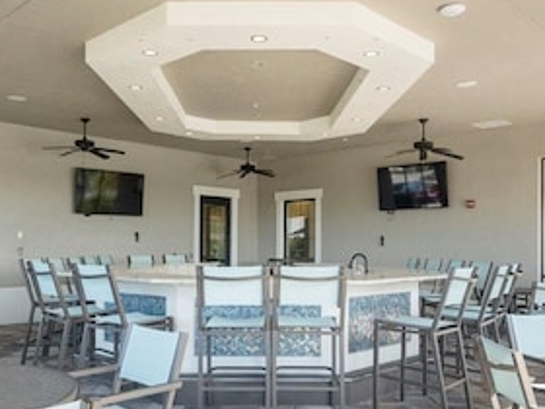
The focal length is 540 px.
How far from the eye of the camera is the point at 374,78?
517cm

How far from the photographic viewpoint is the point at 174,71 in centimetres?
565

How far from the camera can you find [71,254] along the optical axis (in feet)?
28.8

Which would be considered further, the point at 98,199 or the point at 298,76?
the point at 98,199

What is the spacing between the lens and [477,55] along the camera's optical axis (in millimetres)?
5262

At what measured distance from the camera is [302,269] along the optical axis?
369 cm

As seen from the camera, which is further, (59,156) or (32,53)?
(59,156)

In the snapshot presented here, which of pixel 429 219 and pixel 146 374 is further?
pixel 429 219

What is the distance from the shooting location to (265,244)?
11.6m

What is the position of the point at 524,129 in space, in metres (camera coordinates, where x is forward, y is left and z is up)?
(8.35, -3.83, 1.11)

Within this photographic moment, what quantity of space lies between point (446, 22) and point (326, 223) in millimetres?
6480

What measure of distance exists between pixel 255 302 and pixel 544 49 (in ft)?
11.9

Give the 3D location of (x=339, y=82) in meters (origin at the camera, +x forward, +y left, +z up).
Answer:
(6.07, -0.74, 1.32)

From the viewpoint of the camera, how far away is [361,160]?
33.5 feet

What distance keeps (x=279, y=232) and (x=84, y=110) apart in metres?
5.23

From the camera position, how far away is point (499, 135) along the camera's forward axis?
338 inches

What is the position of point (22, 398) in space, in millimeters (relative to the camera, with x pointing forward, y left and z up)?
(1836, 885, -689)

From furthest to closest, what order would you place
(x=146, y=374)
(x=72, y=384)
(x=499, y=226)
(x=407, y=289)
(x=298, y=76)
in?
(x=499, y=226) > (x=298, y=76) > (x=407, y=289) > (x=146, y=374) > (x=72, y=384)

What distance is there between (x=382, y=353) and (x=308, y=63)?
2864mm

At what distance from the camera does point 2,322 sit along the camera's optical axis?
7.84 metres

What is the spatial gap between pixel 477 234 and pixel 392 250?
159cm

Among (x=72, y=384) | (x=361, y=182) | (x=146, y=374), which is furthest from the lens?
(x=361, y=182)

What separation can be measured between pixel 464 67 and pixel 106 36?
349 centimetres
